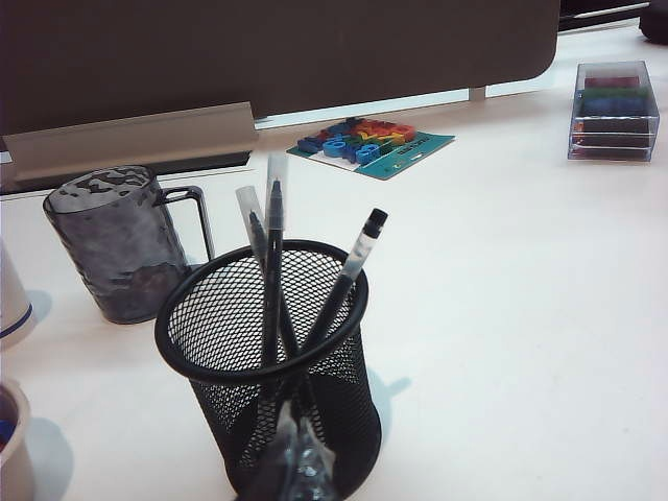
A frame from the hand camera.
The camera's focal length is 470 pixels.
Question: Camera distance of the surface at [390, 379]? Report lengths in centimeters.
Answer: 28.1 cm

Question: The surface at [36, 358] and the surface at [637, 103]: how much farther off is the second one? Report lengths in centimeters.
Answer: 13.9 cm

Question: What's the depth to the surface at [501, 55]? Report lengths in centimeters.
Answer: 65.3 cm

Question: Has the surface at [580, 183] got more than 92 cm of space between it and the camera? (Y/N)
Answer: N

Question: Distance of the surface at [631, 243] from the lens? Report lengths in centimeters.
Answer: 35.7 cm

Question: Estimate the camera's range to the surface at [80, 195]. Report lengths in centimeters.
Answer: 35.3 cm

